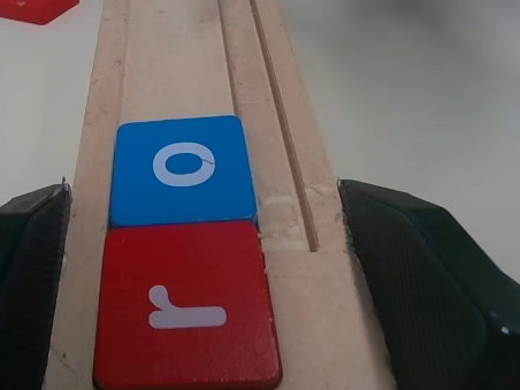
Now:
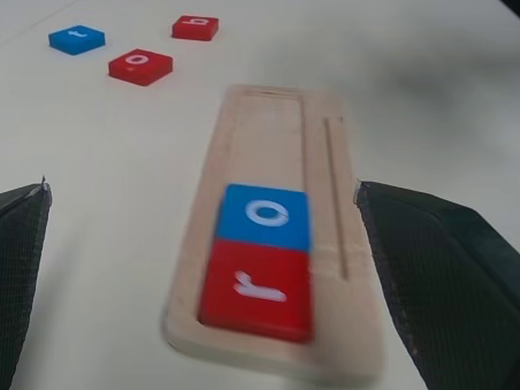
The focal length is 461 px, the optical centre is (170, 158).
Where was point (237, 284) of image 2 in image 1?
[150, 310]
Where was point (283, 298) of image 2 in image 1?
[225, 318]
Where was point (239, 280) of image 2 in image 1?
[153, 301]
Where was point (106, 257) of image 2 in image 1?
out of view
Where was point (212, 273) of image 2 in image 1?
[110, 292]
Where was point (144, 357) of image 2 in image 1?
out of view
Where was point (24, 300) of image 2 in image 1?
on the gripper
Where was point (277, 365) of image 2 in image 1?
out of view
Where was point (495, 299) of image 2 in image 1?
on the gripper
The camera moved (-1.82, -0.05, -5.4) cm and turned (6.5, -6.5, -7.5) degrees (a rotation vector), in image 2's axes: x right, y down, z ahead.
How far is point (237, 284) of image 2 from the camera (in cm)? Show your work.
Match in image 1: (150, 310)
Lens distortion: small
Corrected for the turn = (150, 310) rotated by (-6.5, 6.5, 7.5) degrees = (178, 370)
Parallax in y = 370 - 284 = 86 px
Pixels from centre = 370 - 158 = 212 px
Depth = (focal length · move down - pixels from centre · move ahead) / parallax = (461 · (-0.05) - 212 · (-5.4)) / 86 = (-23.05 - (-1144.8)) / 86 = 1121.75 / 86 = 13.0 cm
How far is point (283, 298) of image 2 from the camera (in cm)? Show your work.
Match in image 1: (225, 318)
Lens distortion: small
Corrected for the turn = (225, 318) rotated by (-6.5, 6.5, 7.5) degrees = (256, 393)
Parallax in y = 393 - 298 = 95 px
Pixels from centre = 393 - 158 = 235 px
Depth = (focal length · move down - pixels from centre · move ahead) / parallax = (461 · (-0.05) - 235 · (-5.4)) / 95 = (-23.05 - (-1269)) / 95 = 1245.95 / 95 = 13.1 cm
